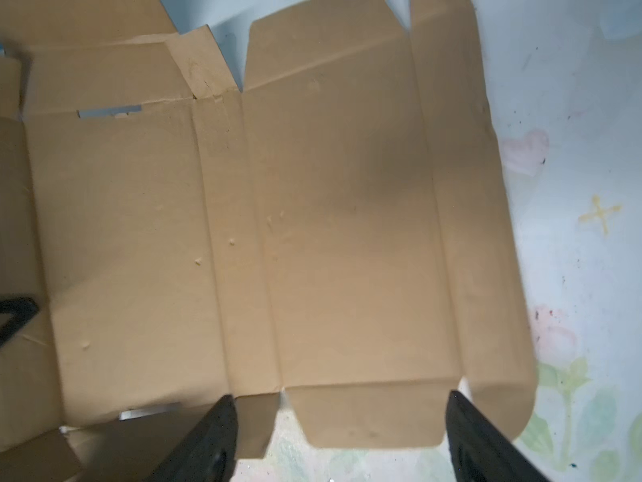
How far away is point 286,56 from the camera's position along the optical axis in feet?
0.876

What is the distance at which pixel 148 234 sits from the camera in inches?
10.58

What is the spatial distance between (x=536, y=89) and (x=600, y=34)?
52mm

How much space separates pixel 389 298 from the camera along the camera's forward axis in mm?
224

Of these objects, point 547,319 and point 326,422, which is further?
point 326,422

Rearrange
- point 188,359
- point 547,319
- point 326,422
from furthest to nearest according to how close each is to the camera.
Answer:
1. point 188,359
2. point 326,422
3. point 547,319

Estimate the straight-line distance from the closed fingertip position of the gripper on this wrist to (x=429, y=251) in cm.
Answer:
15.8

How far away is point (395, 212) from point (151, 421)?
287 mm

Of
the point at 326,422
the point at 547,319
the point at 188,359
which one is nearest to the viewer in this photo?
the point at 547,319

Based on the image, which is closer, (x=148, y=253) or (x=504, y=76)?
(x=504, y=76)

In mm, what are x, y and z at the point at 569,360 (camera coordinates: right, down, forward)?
(183, 81, 185)

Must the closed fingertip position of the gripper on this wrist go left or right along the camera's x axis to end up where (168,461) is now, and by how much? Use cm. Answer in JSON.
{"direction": "left", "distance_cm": 4.1}

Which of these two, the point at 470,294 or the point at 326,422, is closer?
the point at 470,294

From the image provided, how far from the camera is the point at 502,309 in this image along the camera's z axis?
199mm

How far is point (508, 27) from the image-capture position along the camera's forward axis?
0.693 ft

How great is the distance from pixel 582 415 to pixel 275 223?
27.7cm

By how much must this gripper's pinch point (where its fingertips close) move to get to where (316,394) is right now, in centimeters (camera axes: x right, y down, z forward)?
(-0.8, 7.5, 14.7)

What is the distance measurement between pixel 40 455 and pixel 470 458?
343 millimetres

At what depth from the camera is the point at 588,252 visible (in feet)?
0.608

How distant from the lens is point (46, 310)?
264 mm

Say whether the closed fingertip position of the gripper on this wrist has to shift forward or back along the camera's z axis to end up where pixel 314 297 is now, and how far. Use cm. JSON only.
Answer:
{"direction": "forward", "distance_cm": 15.1}

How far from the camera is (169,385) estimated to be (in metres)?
0.264

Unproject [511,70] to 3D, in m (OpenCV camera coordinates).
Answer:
(0.150, -0.124, 0.209)

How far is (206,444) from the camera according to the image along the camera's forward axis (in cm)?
7.2

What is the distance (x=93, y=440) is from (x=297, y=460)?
18.7 centimetres

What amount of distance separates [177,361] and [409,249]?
237 millimetres

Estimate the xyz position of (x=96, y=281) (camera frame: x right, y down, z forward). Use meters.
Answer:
(-0.209, 0.036, 0.267)
